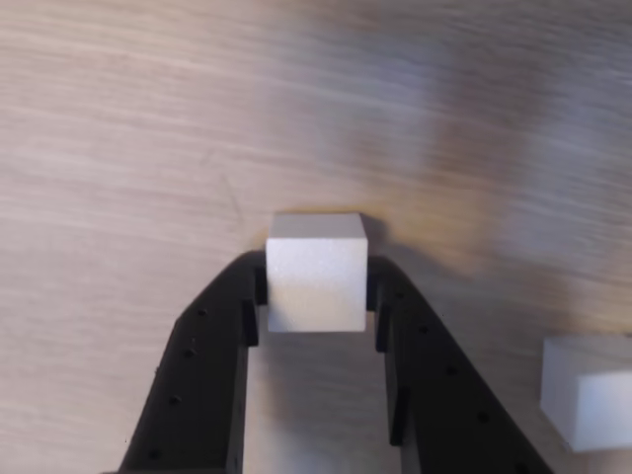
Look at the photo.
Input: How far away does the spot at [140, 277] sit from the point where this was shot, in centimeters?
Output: 11.9cm
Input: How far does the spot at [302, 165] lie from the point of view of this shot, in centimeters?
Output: 11.4cm
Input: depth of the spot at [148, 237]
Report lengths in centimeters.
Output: 11.7cm
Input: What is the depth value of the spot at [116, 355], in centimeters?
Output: 12.3cm
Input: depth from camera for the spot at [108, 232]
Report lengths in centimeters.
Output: 11.6cm
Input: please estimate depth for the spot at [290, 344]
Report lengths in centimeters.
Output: 12.4cm
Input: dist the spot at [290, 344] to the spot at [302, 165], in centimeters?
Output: 6.3cm
